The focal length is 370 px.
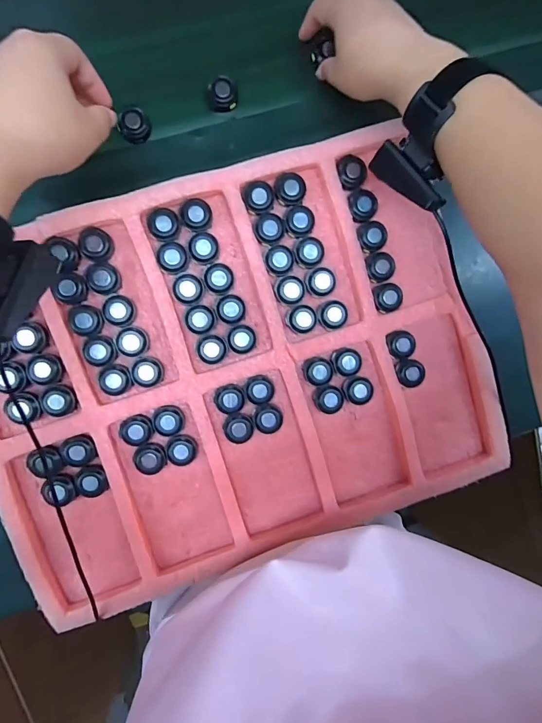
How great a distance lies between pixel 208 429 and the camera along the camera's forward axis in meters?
0.359

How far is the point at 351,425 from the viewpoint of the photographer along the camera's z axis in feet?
1.265

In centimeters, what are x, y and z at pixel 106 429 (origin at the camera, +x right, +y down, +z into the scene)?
(-15.6, 6.4, 34.9)

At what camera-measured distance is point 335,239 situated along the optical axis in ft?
1.201

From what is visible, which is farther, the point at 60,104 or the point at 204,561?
the point at 204,561

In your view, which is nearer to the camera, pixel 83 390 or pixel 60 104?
pixel 60 104

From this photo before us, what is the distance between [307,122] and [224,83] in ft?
0.294

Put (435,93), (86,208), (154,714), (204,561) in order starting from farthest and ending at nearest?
(204,561), (86,208), (435,93), (154,714)

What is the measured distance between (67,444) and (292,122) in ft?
1.237

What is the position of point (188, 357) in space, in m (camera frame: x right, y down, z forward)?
(-0.079, -0.003, 0.353)

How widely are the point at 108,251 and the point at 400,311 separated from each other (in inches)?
11.37

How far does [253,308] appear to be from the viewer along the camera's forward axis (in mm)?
365

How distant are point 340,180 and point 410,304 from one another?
141 millimetres

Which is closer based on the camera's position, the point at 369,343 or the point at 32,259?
the point at 32,259

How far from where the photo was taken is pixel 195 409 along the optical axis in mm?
356

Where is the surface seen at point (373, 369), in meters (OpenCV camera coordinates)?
(0.107, 0.008, 0.385)

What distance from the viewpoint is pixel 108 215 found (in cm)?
33.2

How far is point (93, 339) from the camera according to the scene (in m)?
0.347

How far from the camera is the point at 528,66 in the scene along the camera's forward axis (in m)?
0.426

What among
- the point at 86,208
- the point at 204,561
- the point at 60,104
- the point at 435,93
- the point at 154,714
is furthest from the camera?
the point at 204,561

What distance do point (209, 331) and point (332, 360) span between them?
0.413 ft

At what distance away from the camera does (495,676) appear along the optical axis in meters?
0.197

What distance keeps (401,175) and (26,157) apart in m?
0.278
